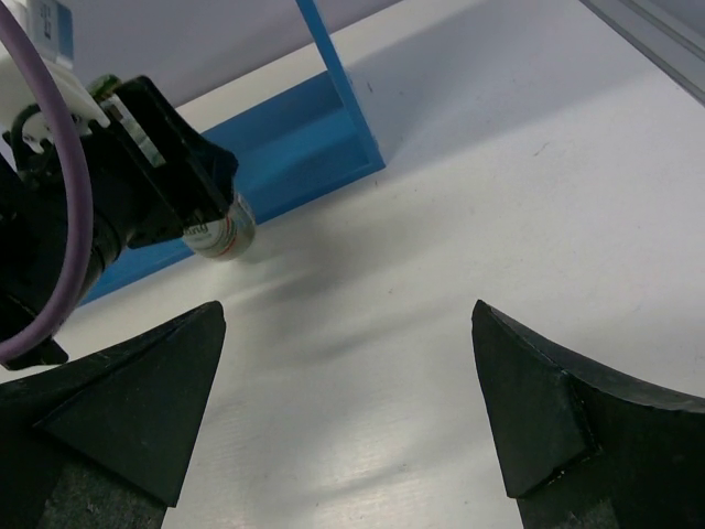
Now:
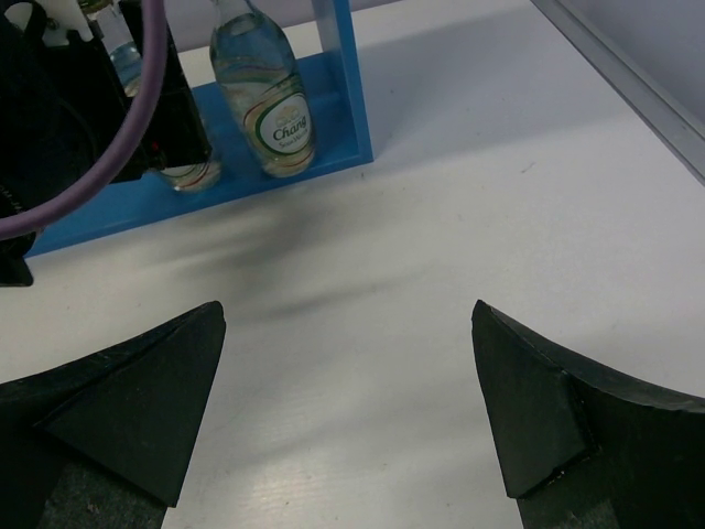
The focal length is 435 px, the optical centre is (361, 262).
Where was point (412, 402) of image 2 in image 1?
[429, 403]
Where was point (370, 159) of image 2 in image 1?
[382, 165]
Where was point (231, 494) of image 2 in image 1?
[270, 496]
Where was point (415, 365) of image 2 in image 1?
[431, 365]
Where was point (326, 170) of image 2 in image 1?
[342, 182]
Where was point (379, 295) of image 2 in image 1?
[395, 300]
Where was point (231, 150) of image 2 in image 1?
[257, 177]
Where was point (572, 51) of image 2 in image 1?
[587, 13]
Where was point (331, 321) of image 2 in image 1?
[351, 329]
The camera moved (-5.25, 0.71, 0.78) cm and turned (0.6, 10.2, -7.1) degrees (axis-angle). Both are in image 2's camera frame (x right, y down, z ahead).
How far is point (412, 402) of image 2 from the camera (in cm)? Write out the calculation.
Same point in image 1: (429, 403)
Lens distortion: small
Without the rotation = (429, 403) rotated by (-0.6, -10.2, 7.1) degrees = (333, 409)
Parallax in x = 333 - 412 = -79 px
Pixels from centre = 333 - 361 = -28 px
Depth = (focal length * move right - pixels from centre * move ahead) / parallax = (435 * (-5.25) - (-28) * 0.78) / (-79) = (-2283.75 - (-21.84)) / (-79) = -2261.91 / (-79) = 28.6 cm
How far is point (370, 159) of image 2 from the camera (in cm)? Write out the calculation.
Same point in image 1: (382, 165)
Lens distortion: small
Without the rotation = (382, 165) rotated by (-0.6, -10.2, 7.1) degrees = (316, 168)
Parallax in x = 316 - 370 = -54 px
Pixels from centre = 316 - 361 = -45 px
Depth = (focal length * move right - pixels from centre * move ahead) / parallax = (435 * (-5.25) - (-45) * 0.78) / (-54) = (-2283.75 - (-35.1)) / (-54) = -2248.65 / (-54) = 41.6 cm
